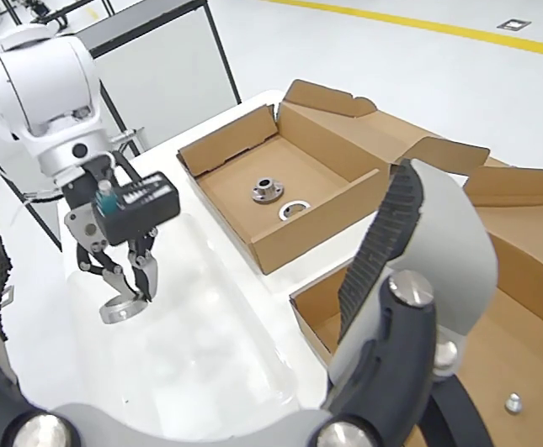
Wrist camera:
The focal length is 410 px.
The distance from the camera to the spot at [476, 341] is 456 mm.
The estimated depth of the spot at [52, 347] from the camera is 1467 mm.
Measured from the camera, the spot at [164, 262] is 646 mm away.
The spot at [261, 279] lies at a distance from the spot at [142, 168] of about 451 mm.
